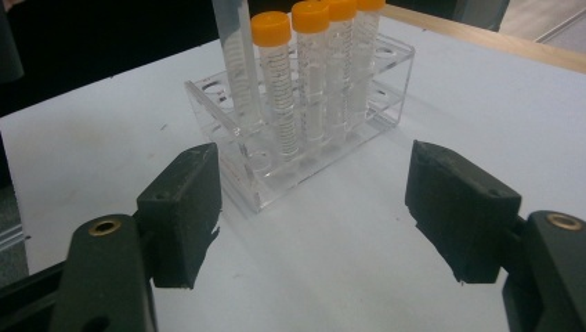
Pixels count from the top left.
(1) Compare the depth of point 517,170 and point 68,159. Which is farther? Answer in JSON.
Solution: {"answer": "point 68,159"}
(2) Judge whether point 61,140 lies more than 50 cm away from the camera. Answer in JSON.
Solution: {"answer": false}
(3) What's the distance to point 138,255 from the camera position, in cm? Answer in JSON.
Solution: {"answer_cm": 6.0}
